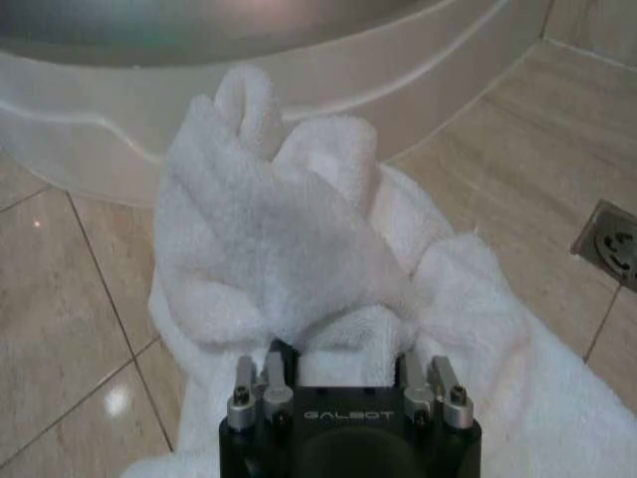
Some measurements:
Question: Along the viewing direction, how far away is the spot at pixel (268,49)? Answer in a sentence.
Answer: The distance from the camera to the spot at pixel (268,49) is 34.8 cm.

